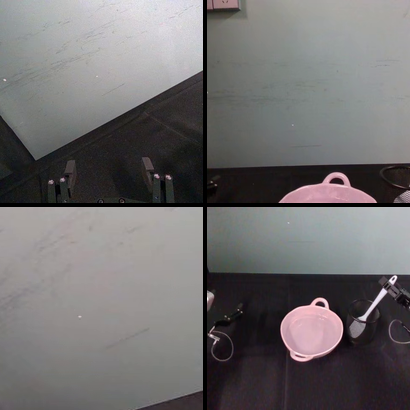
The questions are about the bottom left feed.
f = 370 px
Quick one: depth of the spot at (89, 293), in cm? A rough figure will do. 73cm
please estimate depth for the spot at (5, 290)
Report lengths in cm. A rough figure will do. 78cm
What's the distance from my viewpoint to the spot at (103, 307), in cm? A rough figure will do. 74cm
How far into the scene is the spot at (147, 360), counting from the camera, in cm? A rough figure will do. 79cm
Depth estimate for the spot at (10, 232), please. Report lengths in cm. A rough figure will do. 70cm
